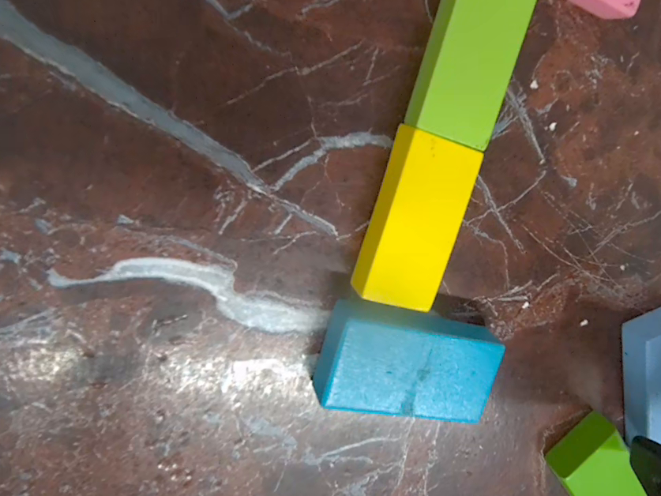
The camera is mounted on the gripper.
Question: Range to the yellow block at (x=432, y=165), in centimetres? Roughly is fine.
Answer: 16

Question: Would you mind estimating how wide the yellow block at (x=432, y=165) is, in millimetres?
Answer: 27

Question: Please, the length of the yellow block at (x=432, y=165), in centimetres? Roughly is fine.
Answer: 5

